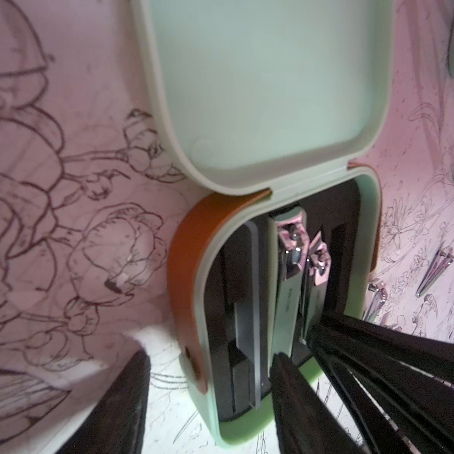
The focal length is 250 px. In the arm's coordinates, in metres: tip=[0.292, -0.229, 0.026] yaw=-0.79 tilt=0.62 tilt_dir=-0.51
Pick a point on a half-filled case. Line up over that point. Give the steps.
Half-filled case: pixel (268, 76)
Spot straight below the gripper: (212, 366)
Offset right in the image ≈ 0.019 m
Offset up in the image ≈ 0.093 m
Image right, in the arm's axes = (cos(yaw), sin(yaw)) = (cos(-0.79), sin(-0.79)) = (0.704, -0.710)
Image up, in the arm's axes = (-sin(yaw), cos(yaw)) = (0.710, 0.704)
Move = offset right × image right + offset up × image up = 0.019 × (0.704, -0.710) + 0.093 × (0.710, 0.704) = (0.079, 0.052) m
Goal = tip + move = (0.292, -0.229) + (0.079, 0.052) = (0.371, -0.177) m
Distance to move = √(0.079² + 0.052²) = 0.095 m
Lined up before the move (within 0.02 m)? 0.095 ≥ 0.02, so no
